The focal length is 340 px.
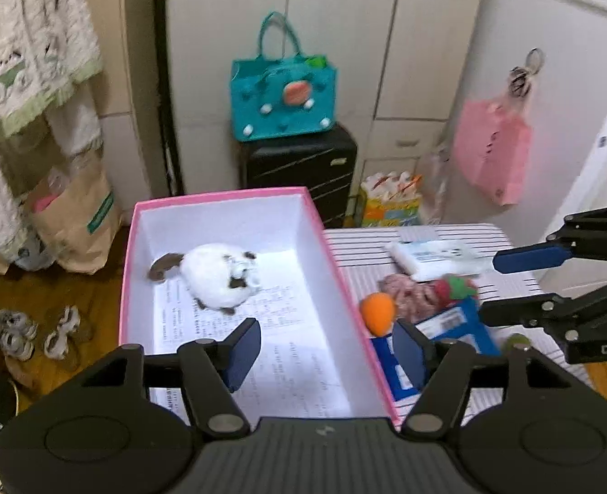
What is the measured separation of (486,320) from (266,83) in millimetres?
827

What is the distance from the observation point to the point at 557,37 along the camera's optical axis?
24.80 inches

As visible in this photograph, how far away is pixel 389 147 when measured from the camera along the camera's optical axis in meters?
1.302

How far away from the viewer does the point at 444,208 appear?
1367 millimetres

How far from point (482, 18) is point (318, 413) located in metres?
1.376

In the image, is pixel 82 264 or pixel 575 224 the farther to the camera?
pixel 82 264

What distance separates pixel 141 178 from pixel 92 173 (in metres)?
0.271

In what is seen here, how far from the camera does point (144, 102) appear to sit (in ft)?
3.595

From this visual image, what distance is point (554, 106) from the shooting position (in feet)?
2.354

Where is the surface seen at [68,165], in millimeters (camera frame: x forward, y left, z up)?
(917, 793, 270)

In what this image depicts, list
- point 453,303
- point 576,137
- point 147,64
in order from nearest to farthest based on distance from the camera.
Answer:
point 453,303 → point 576,137 → point 147,64

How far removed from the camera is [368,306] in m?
0.393

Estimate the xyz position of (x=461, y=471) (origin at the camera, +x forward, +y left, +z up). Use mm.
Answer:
(43, -26, -38)

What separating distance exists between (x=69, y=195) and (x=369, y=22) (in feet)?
3.581

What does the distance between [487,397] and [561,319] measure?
0.260 m

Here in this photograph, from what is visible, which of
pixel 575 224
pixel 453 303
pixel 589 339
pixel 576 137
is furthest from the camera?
pixel 576 137

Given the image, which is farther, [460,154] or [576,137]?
[460,154]

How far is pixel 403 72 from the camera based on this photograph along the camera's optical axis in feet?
3.490

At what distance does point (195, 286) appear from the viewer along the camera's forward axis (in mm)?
367

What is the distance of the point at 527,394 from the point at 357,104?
1.209 metres

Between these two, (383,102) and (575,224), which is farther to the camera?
(383,102)

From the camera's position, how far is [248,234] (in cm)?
43.5

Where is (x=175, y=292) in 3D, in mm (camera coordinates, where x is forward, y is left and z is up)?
(410, 164, -58)
